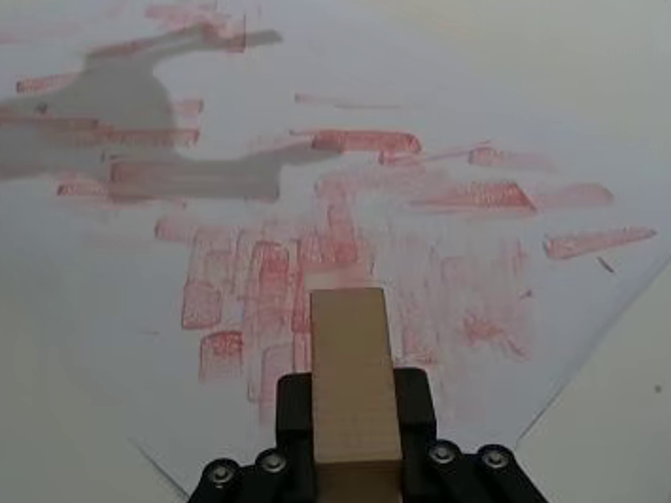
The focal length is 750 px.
In terms of distance to the camera, which is greater: pixel column 95, row 233 or pixel column 397, row 462? Reply in plain English. -> Seen from the camera, of pixel column 95, row 233 and pixel column 397, row 462 the further one is pixel column 95, row 233.
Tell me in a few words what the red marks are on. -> A sheet of white paper
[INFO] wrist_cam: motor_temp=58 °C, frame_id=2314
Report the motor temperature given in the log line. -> The motor temperature is 58 °C.
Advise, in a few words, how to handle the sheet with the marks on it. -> Lift gently by clean edges.
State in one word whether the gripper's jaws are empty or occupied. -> Occupied
